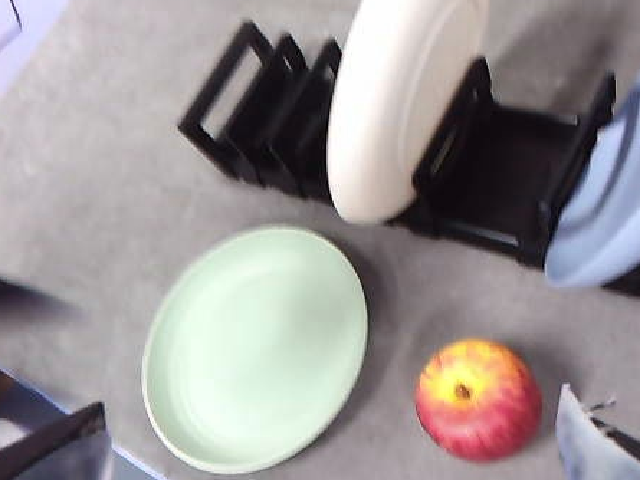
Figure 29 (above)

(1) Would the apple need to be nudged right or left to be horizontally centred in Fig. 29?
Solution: left
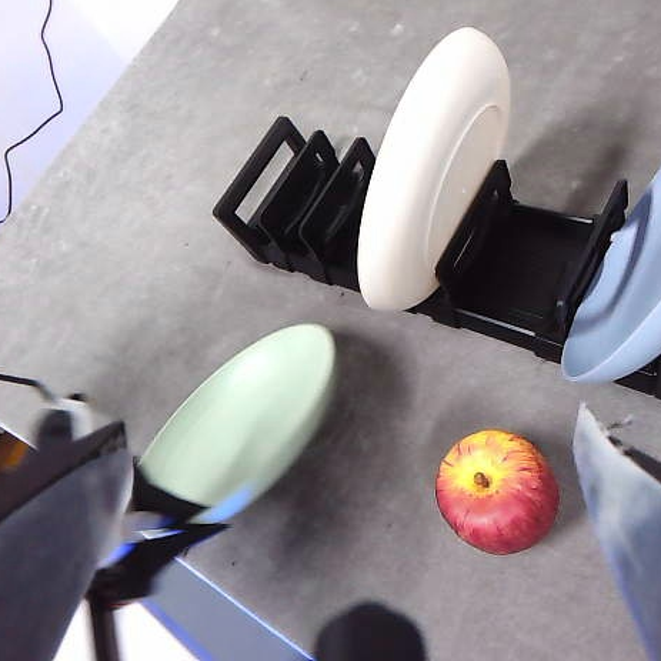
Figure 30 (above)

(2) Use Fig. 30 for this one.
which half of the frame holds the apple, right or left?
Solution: right
